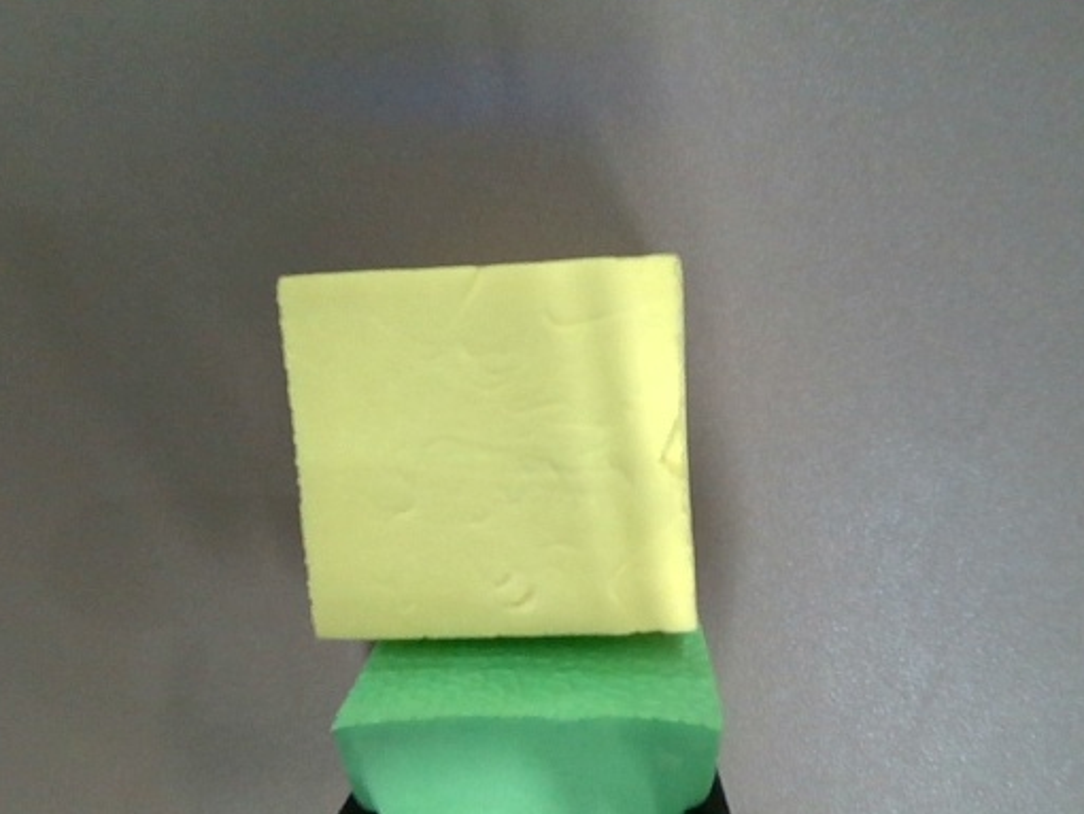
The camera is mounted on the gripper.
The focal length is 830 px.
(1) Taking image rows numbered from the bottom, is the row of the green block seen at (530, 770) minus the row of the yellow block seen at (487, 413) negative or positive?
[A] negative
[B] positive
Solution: [A]
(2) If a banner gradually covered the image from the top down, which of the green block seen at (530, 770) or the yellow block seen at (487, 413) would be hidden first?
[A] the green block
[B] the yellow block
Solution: [B]
